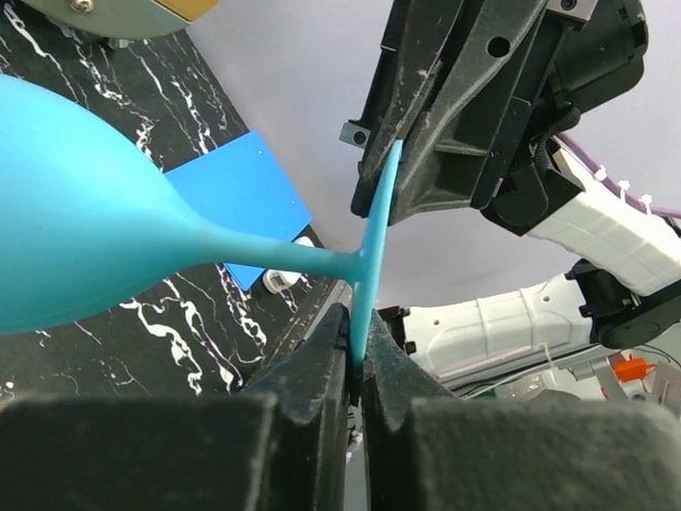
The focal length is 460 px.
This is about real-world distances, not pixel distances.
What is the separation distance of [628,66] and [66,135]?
280mm

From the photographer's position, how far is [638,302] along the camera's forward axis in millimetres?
435

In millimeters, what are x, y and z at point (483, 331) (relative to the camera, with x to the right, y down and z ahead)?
(156, 83, 494)

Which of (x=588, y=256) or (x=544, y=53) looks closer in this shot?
(x=544, y=53)

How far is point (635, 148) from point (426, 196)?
60.6 centimetres

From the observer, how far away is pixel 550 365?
787 mm

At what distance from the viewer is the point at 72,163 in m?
0.12

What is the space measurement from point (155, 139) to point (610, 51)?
1.513ft

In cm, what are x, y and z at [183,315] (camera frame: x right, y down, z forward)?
(-15.4, 5.9, 45.8)

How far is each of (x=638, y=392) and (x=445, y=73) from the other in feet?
3.02

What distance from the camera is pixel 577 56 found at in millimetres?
243

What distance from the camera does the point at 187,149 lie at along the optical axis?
57.7 cm

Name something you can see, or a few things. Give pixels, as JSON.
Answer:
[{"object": "light-blue wine glass", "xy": [35, 234]}]

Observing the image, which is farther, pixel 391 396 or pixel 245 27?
pixel 245 27

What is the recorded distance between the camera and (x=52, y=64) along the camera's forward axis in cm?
45.2

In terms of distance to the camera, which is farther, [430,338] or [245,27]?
[245,27]

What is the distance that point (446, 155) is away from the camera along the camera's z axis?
0.20 m

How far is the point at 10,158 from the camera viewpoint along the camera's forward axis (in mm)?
112
